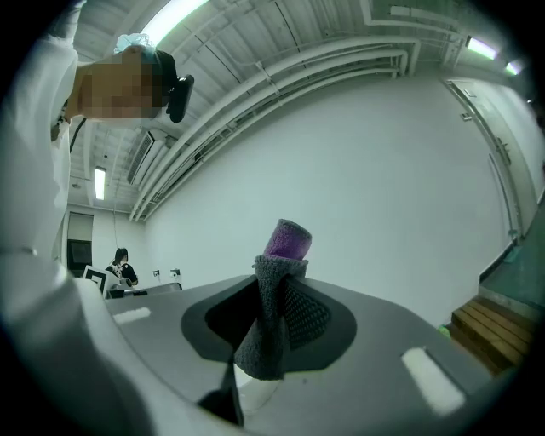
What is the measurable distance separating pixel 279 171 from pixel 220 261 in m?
1.18

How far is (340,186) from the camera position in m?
0.92

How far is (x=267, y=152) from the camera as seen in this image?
127.2 centimetres

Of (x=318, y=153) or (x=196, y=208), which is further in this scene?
(x=196, y=208)

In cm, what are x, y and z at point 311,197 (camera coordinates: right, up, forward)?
(31.4, 11.7, 101.1)

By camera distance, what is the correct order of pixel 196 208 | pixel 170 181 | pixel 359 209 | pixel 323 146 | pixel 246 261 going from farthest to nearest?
pixel 170 181, pixel 196 208, pixel 246 261, pixel 323 146, pixel 359 209

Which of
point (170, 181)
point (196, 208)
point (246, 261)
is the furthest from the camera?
point (170, 181)

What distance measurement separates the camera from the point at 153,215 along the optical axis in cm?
267.3

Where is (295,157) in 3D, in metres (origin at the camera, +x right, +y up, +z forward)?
(0.208, 0.502, 1.123)

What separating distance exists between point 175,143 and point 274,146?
1246 mm

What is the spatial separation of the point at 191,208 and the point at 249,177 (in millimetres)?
1124

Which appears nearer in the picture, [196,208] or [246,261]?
[246,261]

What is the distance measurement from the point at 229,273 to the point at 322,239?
1021 millimetres

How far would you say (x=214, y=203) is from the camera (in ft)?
5.01

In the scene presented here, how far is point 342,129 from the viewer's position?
3.115ft

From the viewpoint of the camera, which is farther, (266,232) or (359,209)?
(266,232)

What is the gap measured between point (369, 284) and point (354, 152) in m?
1.02

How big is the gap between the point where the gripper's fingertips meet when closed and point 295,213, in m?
0.97

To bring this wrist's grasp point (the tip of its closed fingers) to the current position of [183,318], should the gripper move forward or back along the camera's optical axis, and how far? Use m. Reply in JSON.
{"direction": "back", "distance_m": 0.067}

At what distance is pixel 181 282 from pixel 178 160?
191.3cm

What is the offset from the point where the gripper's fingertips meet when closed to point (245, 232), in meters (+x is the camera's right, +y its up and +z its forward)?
(-0.259, -0.143, 1.145)

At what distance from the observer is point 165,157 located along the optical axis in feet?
4.58

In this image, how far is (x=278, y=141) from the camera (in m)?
1.23

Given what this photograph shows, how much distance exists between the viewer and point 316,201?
989 millimetres

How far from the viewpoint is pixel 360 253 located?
79.0 cm

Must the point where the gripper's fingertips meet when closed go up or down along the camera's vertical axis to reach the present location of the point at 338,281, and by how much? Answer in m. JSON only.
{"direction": "down", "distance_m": 0.461}

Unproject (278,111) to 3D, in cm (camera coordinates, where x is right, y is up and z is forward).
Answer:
(7.6, 118.8, 129.2)
